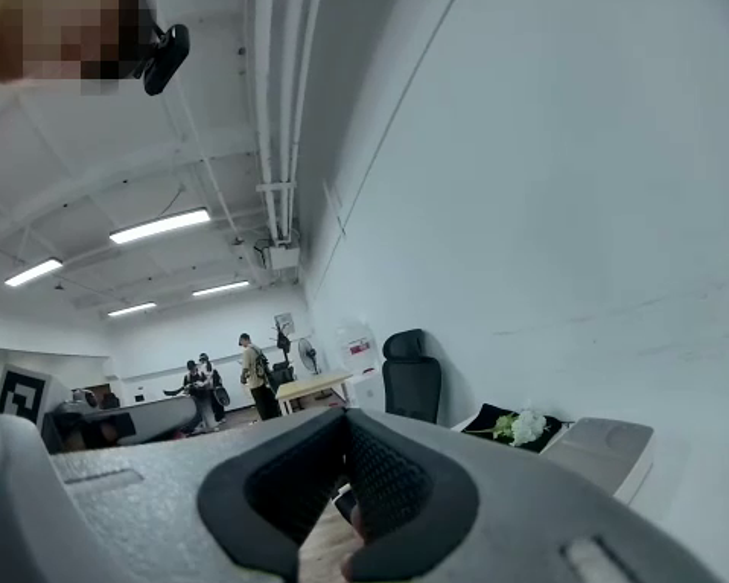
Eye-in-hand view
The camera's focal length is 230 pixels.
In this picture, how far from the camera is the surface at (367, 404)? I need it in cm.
approx. 172 cm

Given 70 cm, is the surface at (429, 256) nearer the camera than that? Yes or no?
no

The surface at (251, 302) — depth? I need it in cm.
approx. 487 cm

